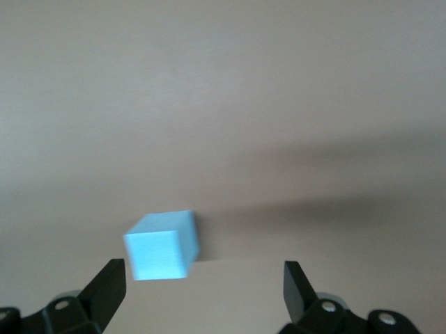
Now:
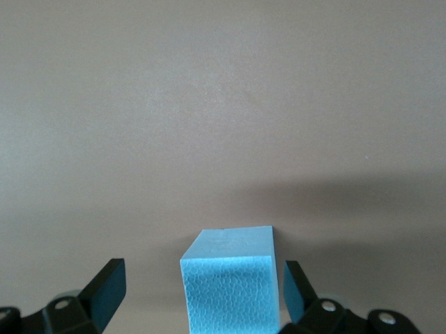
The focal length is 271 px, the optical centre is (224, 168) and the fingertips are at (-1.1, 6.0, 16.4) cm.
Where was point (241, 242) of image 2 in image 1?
[165, 222]
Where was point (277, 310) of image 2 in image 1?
[188, 262]
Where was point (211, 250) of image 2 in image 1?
[145, 228]
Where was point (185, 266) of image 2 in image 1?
[127, 238]
